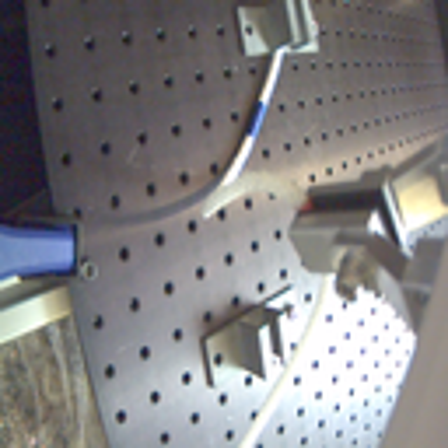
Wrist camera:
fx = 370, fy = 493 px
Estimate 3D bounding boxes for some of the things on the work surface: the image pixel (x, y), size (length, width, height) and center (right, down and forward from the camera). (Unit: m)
1. gray metal bracket: [257, 341]; [0.091, 0.046, 0.030]; [0.033, 0.070, 0.264] m

